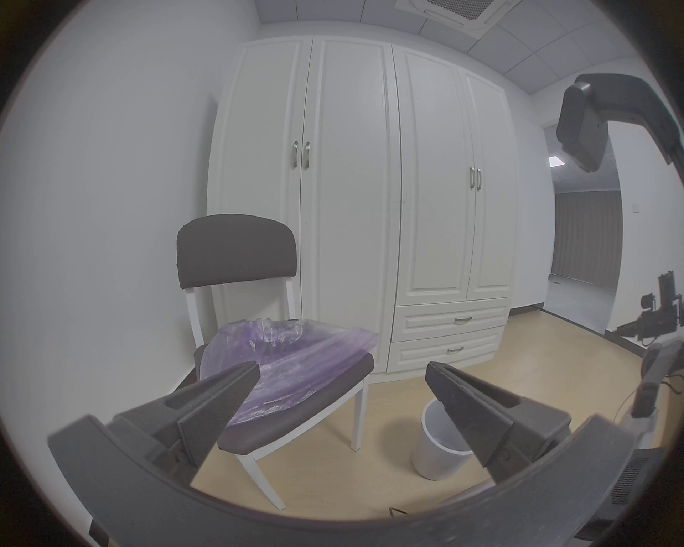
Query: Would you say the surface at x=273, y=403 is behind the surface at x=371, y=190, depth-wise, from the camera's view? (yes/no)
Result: No.
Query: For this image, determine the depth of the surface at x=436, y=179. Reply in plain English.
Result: Maybe 690 millimetres.
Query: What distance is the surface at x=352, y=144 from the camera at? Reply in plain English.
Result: It's roughly 635 millimetres from the lens.
